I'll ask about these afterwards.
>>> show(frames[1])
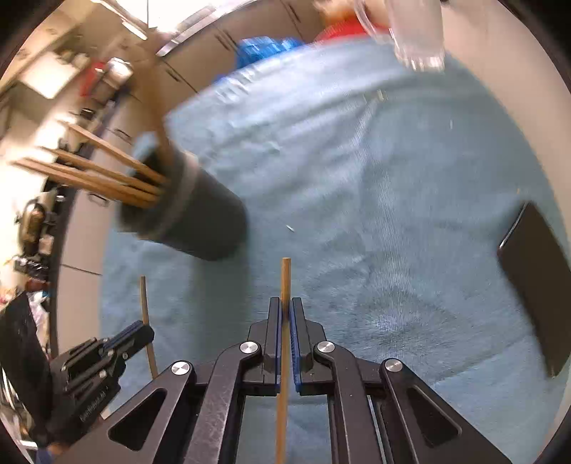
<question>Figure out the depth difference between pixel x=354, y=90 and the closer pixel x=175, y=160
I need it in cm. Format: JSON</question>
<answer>{"answer_cm": 8}</answer>
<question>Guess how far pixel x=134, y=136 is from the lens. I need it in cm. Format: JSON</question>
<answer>{"answer_cm": 100}</answer>
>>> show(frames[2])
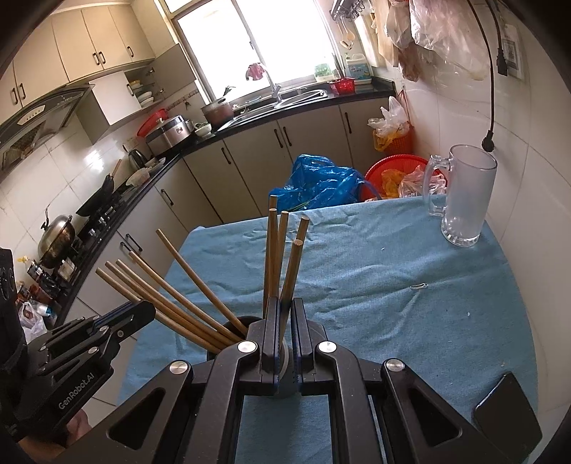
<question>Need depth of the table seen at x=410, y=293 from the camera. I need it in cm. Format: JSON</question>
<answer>{"answer_cm": 27}</answer>
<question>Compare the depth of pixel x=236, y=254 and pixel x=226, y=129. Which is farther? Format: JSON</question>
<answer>{"answer": "pixel x=226, y=129"}</answer>
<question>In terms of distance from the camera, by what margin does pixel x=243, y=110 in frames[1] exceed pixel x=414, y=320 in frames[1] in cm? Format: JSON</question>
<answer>{"answer_cm": 14}</answer>
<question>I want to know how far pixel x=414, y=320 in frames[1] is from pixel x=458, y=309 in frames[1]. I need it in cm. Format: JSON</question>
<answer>{"answer_cm": 4}</answer>
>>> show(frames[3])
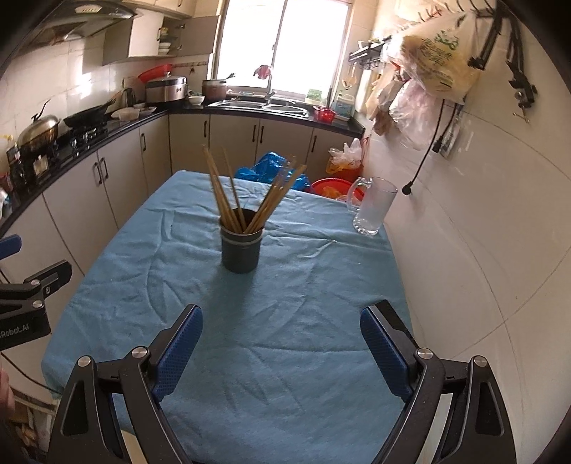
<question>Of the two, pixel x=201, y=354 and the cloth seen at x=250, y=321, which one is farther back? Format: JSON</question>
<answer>{"answer": "cloth seen at x=250, y=321"}</answer>
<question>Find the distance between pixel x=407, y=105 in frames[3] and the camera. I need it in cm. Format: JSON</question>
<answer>{"answer_cm": 52}</answer>
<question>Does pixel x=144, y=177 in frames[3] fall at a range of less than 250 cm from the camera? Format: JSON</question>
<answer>{"answer": true}</answer>
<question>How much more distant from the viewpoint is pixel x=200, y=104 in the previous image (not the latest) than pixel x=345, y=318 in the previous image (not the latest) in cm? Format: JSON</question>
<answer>{"answer_cm": 121}</answer>
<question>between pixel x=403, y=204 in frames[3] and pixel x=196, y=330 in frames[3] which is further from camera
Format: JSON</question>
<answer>{"answer": "pixel x=403, y=204 in frames[3]"}</answer>
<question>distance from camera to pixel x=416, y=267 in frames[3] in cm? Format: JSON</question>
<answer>{"answer_cm": 61}</answer>
